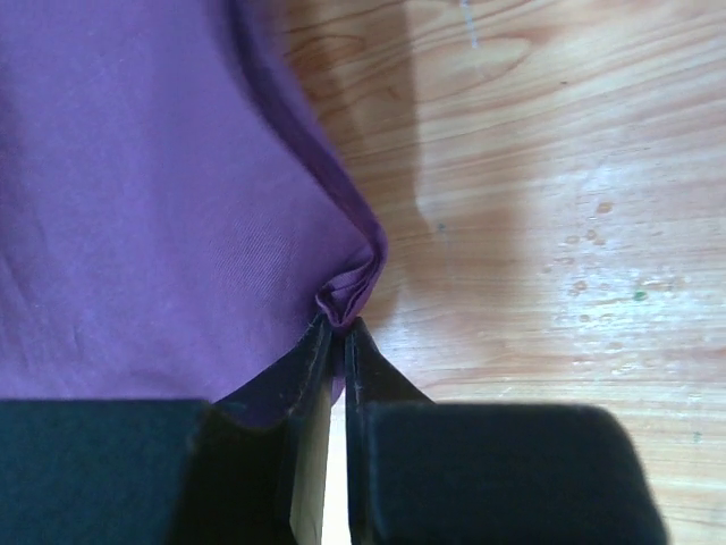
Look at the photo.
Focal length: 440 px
the purple cloth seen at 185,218 distance from fingertips (mm) ... 80
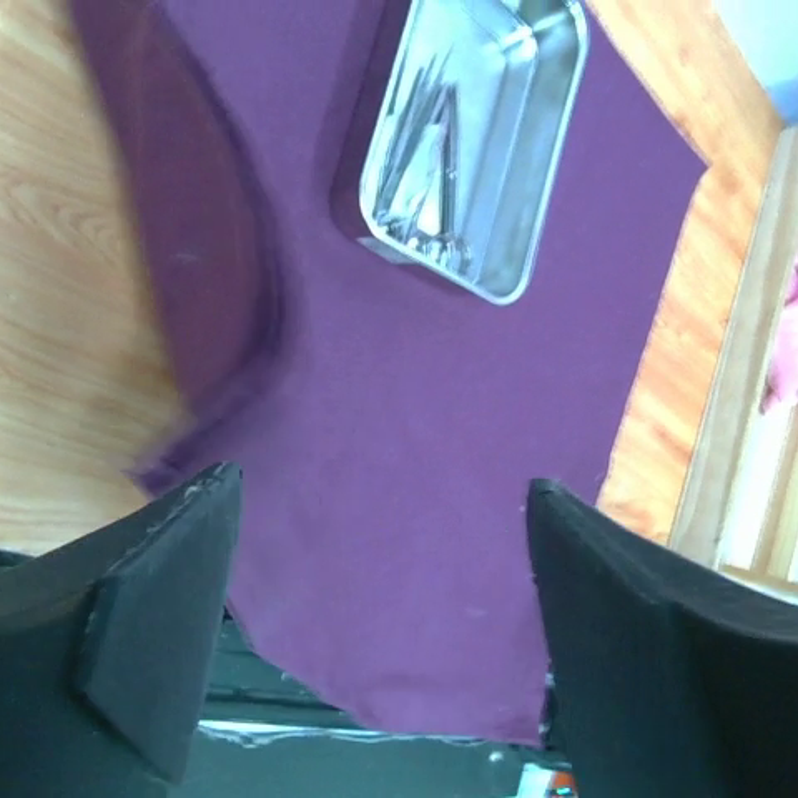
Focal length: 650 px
the purple cloth seen at 411,416 distance from fingertips (mm) ... 329
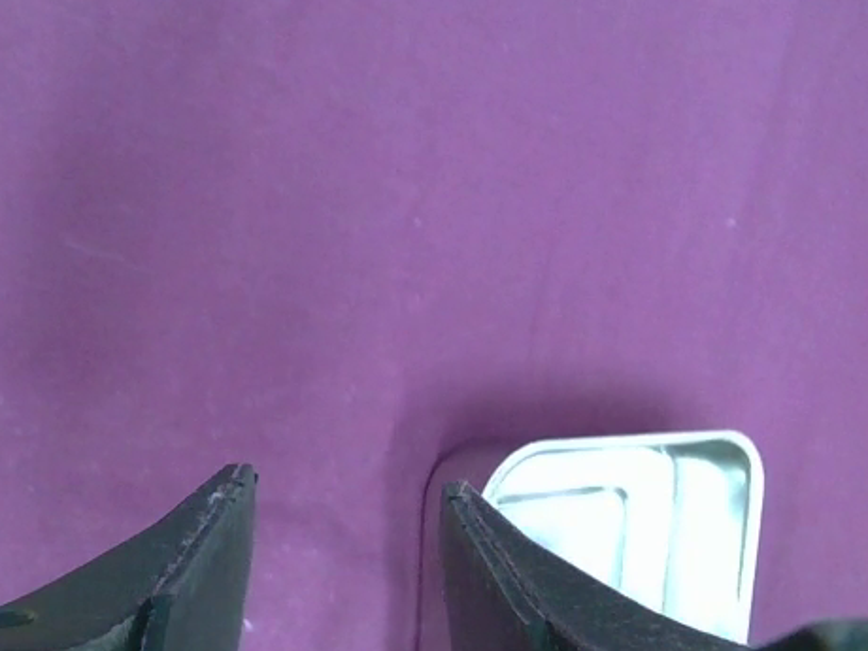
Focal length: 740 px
the purple cloth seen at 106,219 distance from fingertips (mm) ... 134
